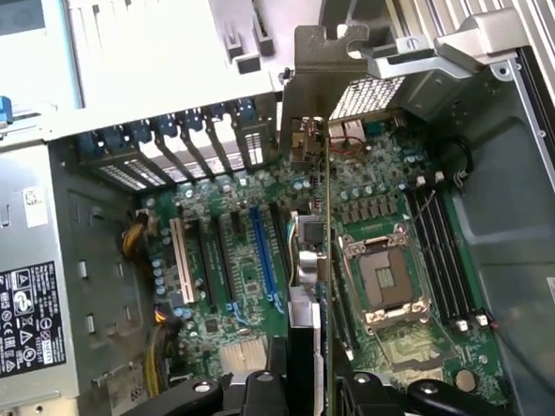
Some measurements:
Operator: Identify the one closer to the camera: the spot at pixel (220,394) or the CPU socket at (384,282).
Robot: the spot at pixel (220,394)
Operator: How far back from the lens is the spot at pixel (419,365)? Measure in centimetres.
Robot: 36.1 centimetres
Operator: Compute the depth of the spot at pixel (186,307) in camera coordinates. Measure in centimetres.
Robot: 36.8 centimetres
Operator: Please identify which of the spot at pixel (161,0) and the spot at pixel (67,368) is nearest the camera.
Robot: the spot at pixel (67,368)
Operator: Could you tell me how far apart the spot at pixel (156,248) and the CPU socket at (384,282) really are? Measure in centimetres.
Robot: 23.8 centimetres
